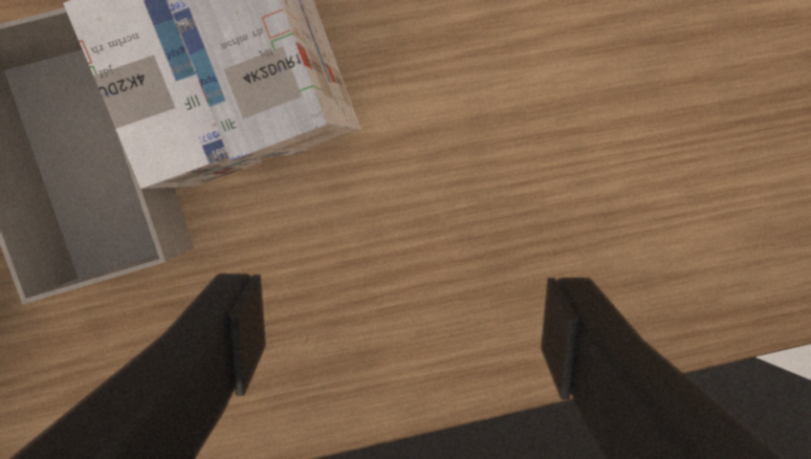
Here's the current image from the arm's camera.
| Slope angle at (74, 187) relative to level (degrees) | 0 |
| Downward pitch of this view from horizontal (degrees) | 82 |
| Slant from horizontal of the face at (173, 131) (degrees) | 0 |
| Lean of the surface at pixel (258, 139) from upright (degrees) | 80 |
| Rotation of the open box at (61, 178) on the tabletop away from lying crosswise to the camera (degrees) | 74 |
